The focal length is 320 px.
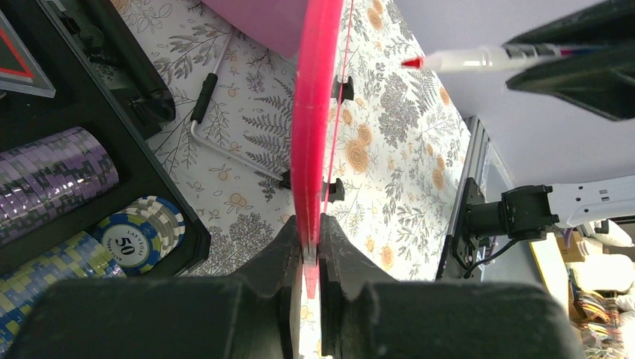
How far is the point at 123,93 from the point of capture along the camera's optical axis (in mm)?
215

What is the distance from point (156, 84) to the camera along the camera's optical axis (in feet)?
0.813

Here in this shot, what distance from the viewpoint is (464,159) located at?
688 mm

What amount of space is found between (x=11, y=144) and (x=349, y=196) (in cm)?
31.6

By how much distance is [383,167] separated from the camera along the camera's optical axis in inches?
18.69

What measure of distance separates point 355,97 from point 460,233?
0.313 m

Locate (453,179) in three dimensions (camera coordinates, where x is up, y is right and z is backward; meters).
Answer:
(0.006, 0.263, -0.628)

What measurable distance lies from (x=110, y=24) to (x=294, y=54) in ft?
0.610

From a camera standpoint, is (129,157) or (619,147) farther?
(619,147)

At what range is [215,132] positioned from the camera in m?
0.301

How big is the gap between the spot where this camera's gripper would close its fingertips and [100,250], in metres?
0.115

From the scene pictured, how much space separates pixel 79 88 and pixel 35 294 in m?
0.117

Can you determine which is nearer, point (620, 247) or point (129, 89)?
point (129, 89)

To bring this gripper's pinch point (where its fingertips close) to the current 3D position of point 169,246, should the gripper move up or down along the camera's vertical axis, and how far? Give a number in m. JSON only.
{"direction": "down", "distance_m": 0.021}

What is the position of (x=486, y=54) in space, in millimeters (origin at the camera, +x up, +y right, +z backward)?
(52, 67, -128)

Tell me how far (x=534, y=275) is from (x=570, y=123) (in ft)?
1.268

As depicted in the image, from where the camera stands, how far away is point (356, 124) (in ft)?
1.485

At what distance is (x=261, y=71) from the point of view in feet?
1.172

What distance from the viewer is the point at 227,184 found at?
29.7cm

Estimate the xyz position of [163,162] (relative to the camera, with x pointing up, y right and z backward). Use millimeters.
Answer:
(17, -127, -263)

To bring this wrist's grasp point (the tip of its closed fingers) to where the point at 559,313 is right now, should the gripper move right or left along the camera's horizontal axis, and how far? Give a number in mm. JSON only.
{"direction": "right", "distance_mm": 28}

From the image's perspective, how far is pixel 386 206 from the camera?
457mm

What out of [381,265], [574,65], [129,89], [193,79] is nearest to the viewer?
[574,65]

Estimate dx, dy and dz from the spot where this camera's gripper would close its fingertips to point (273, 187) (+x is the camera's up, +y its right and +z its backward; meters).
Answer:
(0.014, -0.044, -0.183)

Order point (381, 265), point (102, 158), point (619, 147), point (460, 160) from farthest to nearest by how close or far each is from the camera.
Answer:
point (619, 147) → point (460, 160) → point (381, 265) → point (102, 158)

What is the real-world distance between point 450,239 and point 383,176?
0.193 meters

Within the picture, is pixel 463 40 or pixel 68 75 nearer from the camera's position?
pixel 68 75
